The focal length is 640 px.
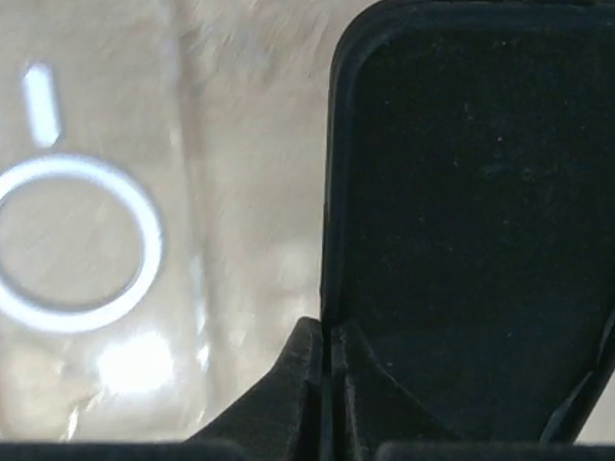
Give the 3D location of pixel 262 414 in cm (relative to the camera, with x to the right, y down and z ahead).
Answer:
(-0.6, 2.5, 8.7)

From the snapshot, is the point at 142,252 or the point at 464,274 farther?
the point at 142,252

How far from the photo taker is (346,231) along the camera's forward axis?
134 mm

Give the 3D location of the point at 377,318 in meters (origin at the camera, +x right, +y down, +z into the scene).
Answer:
(0.016, 0.020, 0.146)

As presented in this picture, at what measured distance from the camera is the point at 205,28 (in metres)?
0.188

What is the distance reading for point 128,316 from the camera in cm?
21.0

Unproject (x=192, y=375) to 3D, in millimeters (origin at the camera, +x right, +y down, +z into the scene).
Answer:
(-40, 51, 222)

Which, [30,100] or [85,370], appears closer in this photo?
[30,100]

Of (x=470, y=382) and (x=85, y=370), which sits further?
(x=85, y=370)

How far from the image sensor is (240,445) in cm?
7.6

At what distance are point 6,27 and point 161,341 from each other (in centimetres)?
10.5

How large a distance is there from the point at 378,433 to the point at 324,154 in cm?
13.8

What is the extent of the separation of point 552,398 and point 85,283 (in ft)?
0.473

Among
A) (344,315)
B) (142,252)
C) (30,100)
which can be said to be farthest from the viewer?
(142,252)

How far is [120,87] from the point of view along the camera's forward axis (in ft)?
0.616

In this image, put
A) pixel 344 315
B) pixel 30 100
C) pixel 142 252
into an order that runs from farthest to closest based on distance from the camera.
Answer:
pixel 142 252
pixel 30 100
pixel 344 315

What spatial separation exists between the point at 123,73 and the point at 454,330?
0.117m

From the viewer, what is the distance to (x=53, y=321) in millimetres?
204

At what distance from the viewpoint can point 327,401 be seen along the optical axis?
0.098 meters

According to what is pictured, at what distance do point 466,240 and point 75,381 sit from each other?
143 mm

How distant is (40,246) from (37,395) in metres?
0.053

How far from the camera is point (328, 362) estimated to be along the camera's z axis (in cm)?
11.4

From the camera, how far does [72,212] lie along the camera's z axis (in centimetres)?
19.5
